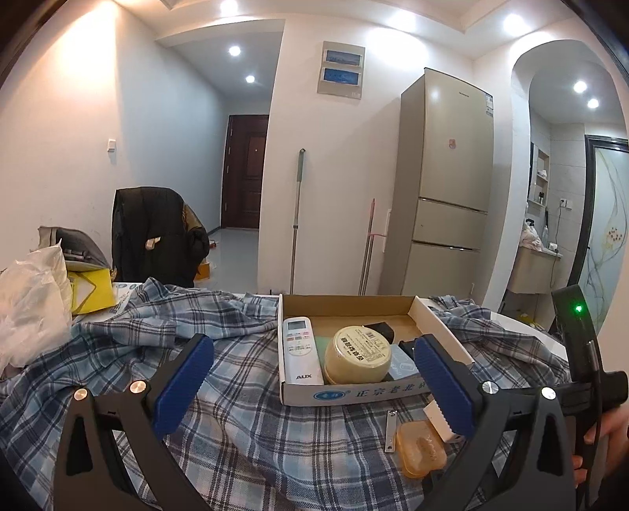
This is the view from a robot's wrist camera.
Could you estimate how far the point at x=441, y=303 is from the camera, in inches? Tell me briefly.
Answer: It's 19.0 inches away.
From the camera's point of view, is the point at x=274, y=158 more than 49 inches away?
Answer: Yes
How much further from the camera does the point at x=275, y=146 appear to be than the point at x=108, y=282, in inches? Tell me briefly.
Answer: by 47.2 inches
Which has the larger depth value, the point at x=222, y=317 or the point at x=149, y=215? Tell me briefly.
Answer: The point at x=149, y=215 is farther.
